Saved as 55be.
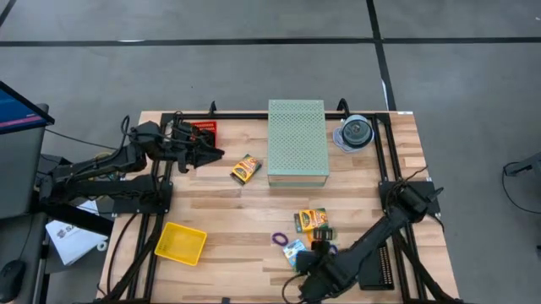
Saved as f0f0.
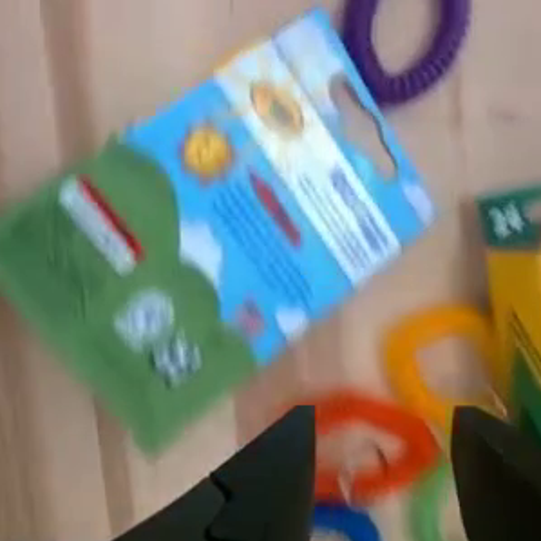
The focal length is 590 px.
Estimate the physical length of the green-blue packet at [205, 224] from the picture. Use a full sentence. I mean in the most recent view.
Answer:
Along its longest axis, the green-blue packet at [205, 224] measures 11.3 centimetres.
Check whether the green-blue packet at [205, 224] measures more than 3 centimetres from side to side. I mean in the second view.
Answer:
yes
